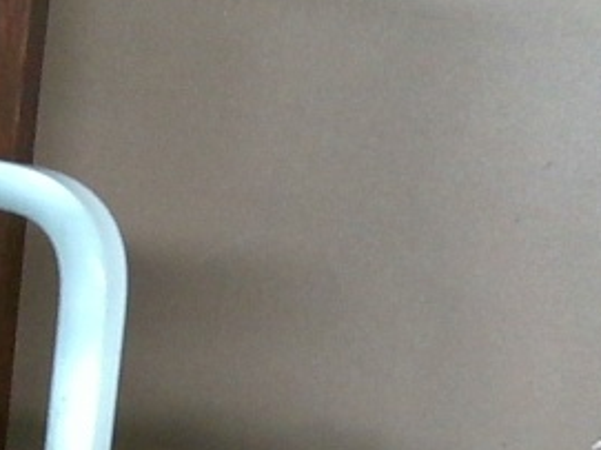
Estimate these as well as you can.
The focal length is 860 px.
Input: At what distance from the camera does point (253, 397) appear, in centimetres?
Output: 28.4 centimetres.
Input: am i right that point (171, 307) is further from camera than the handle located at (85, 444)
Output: Yes.
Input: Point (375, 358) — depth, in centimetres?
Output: 27.7 centimetres.
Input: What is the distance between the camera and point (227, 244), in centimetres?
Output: 28.4 centimetres.
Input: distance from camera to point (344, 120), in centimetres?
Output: 27.7 centimetres.
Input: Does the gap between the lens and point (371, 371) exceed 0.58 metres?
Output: No.
